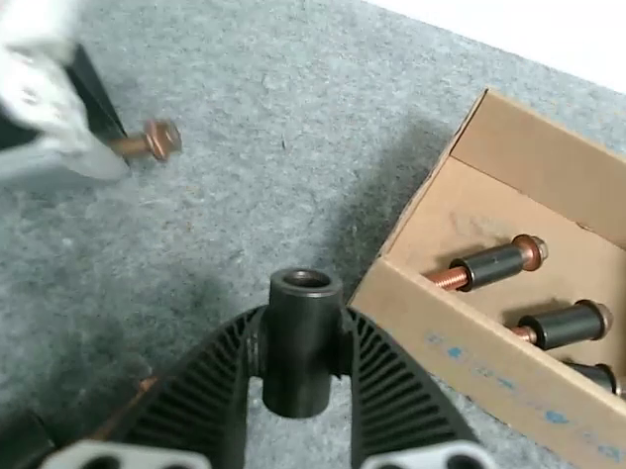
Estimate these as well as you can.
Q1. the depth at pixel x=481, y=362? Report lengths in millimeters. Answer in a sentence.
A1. In camera coordinates, pixel x=481, y=362 has a depth of 170 millimeters.

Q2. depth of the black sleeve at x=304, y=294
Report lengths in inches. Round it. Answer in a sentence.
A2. The depth of the black sleeve at x=304, y=294 is 4 inches.

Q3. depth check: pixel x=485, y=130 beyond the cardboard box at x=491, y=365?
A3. Yep.

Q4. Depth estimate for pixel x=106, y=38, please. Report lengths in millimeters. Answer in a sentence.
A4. The camera sees pixel x=106, y=38 at a depth of 288 millimeters.

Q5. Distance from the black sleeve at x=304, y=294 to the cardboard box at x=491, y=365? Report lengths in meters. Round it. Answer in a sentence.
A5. The distance of the cardboard box at x=491, y=365 from the black sleeve at x=304, y=294 is about 0.10 meters.

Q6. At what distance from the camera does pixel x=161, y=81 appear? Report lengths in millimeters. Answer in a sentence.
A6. Pixel x=161, y=81 sits 275 millimeters from the camera.

